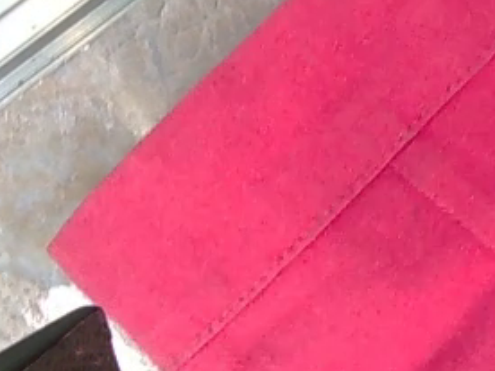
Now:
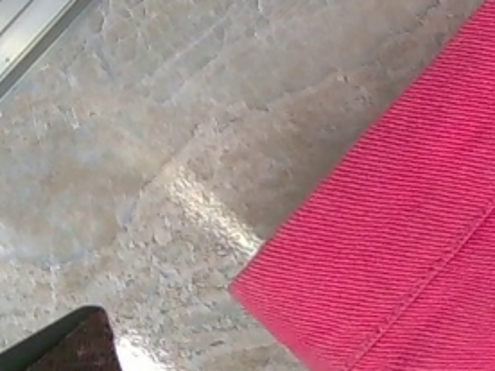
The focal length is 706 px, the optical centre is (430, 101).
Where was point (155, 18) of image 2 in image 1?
[227, 14]
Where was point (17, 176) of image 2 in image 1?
[27, 174]
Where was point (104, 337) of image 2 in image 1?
on the gripper
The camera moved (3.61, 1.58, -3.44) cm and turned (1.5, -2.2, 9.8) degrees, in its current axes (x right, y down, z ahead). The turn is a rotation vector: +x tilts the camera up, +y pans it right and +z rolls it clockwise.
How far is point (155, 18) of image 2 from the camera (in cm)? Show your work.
Same point in image 1: (227, 14)
Lens distortion: small
Corrected for the turn = (227, 14) rotated by (-1.5, 2.2, -9.8) degrees = (246, 66)
Disparity in x = 246 − 155 = 91 px
Pixels from centre = 246 − 430 = -184 px
Depth = (focal length × move right − pixels from centre × move ahead) / disparity = (706 × 3.61 − (-184) × (-3.44)) / 91 = (2548.66 − 632.96) / 91 = 1915.7 / 91 = 21.1 cm
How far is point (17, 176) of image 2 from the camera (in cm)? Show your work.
Same point in image 1: (27, 174)
Lens distortion: too large to triangulate
Depth by eye ≈ 20.8 cm
